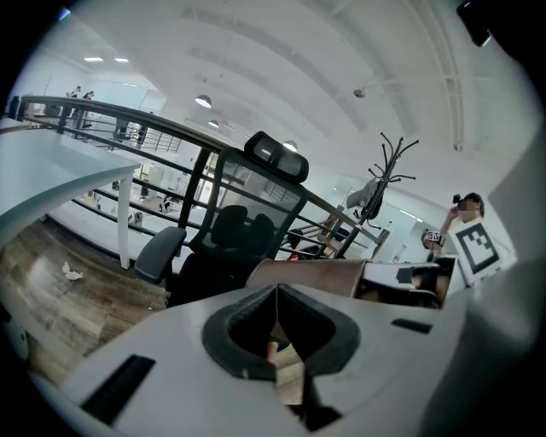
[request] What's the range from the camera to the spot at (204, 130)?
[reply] 4254mm or so.
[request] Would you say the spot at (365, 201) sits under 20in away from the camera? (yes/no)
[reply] No
